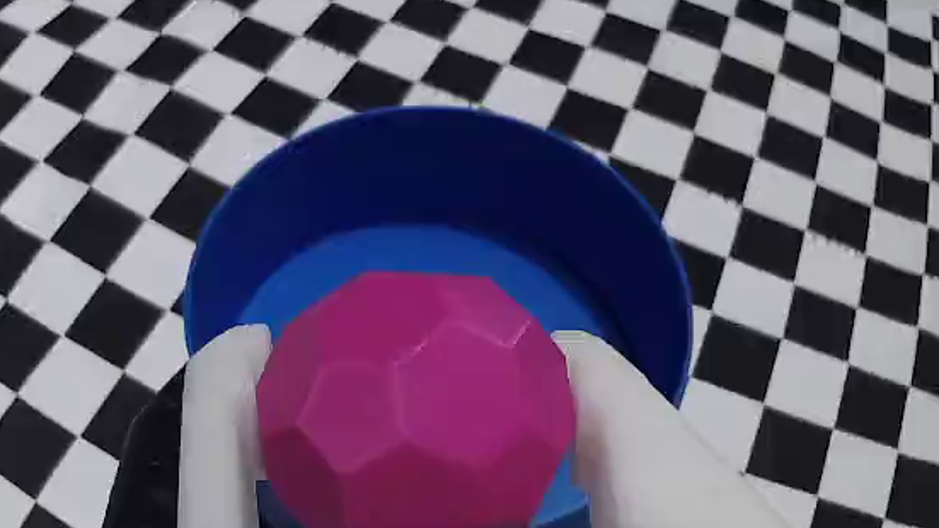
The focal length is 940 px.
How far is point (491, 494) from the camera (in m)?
0.091
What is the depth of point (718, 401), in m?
0.212
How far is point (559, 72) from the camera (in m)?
0.278
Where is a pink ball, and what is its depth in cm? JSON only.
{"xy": [418, 413], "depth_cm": 9.1}
